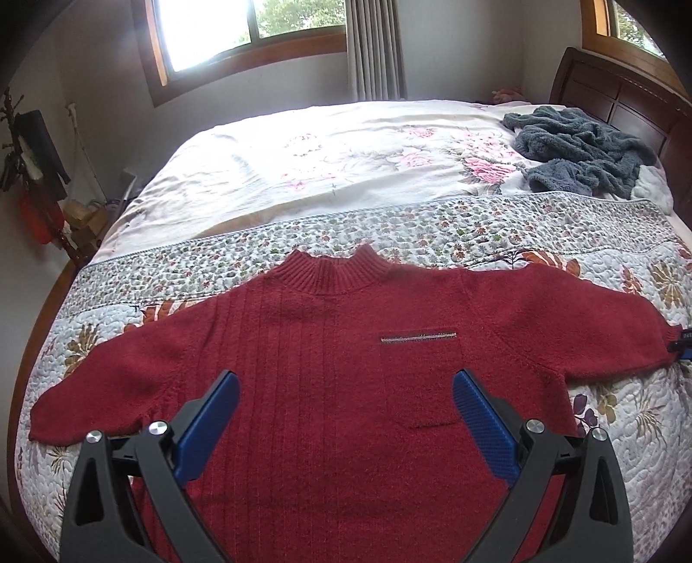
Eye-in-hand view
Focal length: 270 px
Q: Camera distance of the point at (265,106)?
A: 137 cm
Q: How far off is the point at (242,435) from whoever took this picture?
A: 22 cm
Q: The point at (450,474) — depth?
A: 18 cm
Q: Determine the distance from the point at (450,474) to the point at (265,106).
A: 193 cm
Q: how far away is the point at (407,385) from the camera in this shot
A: 25 cm
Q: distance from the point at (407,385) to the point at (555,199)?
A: 49 cm
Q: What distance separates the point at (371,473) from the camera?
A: 19 cm
